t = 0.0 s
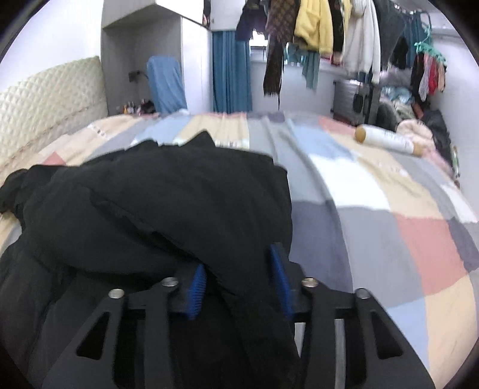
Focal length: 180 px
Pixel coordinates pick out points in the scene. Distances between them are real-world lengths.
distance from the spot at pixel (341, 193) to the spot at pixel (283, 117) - 46.2 cm
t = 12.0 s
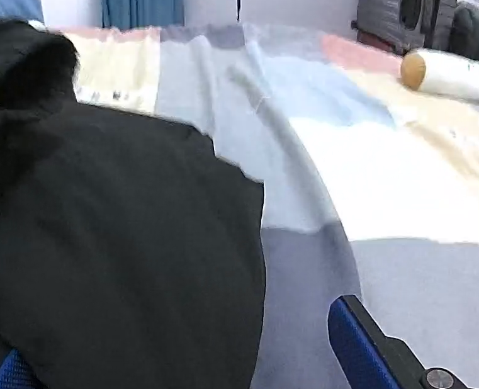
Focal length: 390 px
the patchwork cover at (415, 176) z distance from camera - 32.9 cm
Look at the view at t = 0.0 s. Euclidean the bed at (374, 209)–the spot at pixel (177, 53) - 139.7 cm
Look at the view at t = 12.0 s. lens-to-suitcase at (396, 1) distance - 143.8 cm
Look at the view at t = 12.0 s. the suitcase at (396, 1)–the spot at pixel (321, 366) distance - 170.2 cm
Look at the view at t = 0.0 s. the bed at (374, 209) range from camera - 25.2 cm
